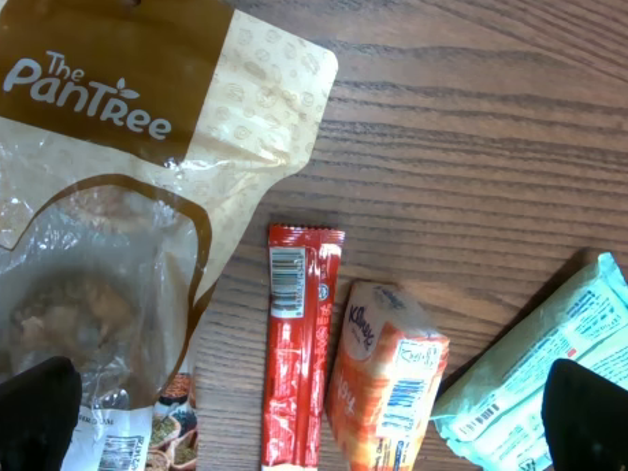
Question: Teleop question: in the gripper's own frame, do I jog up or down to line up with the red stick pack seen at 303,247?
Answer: down

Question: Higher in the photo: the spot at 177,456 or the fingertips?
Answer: the fingertips

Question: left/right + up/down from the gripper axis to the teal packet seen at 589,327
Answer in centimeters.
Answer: right: 14.4 centimeters, down: 7.3 centimeters

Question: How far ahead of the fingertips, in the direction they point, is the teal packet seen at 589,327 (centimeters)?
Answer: 10.8 centimeters

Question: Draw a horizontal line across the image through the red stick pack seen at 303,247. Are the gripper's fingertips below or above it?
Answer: below

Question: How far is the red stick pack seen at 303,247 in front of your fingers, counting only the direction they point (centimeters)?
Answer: 10.1 centimeters

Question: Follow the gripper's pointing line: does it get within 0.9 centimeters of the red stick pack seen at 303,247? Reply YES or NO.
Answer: NO

